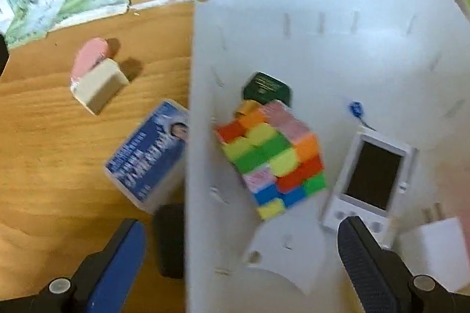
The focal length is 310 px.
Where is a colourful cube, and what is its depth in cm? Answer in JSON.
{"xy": [273, 148], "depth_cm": 19.2}
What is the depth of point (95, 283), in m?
0.07
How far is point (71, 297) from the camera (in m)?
0.07
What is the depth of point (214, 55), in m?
0.27
